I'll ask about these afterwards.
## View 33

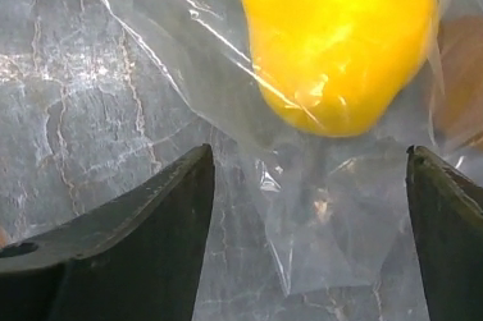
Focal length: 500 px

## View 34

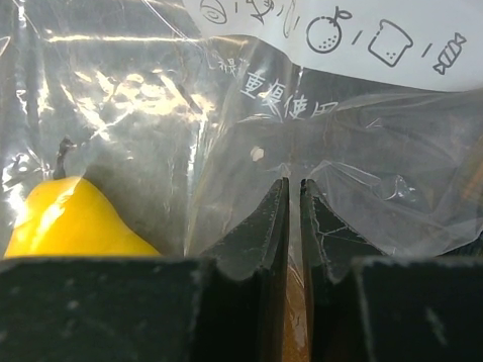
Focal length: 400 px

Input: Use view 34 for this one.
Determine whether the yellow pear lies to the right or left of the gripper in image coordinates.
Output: left
